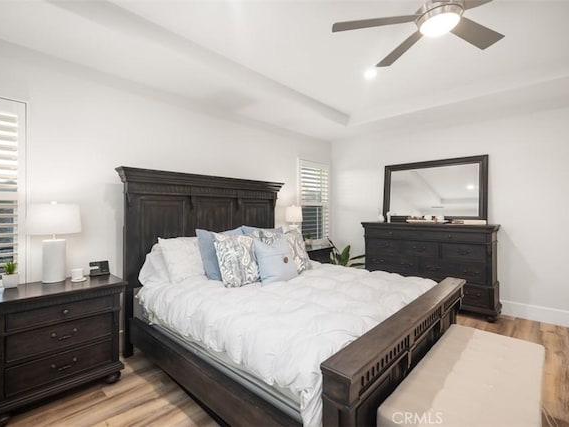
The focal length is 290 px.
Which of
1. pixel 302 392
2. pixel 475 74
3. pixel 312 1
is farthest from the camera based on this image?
pixel 475 74

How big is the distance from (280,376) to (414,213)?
377 centimetres

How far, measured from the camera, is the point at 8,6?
1.79 metres

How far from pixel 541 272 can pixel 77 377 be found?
4.90 metres

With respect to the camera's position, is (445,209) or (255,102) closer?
(255,102)

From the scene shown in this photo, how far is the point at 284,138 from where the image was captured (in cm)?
453

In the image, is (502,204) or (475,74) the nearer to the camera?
(475,74)

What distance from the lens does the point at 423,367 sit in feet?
5.20

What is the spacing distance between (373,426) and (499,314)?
3328 mm

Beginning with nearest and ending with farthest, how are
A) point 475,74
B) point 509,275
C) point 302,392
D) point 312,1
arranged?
point 302,392 < point 312,1 < point 475,74 < point 509,275

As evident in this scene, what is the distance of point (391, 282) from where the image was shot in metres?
2.43

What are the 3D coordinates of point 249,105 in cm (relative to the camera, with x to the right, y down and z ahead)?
(-43, -130, 349)

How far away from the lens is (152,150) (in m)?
3.00

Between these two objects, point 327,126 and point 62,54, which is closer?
point 62,54

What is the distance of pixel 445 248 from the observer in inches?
151

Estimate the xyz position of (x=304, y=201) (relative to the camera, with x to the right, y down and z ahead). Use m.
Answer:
(0.33, -0.20, 4.93)

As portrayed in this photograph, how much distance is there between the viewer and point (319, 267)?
3051 millimetres

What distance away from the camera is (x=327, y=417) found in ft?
3.74

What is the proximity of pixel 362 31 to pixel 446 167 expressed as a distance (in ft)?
8.68

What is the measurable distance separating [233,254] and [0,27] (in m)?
2.34

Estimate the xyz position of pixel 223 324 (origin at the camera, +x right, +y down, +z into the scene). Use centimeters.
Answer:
(-35, 64, 165)

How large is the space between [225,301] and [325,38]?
2214 mm

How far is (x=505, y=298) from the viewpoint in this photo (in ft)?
12.8
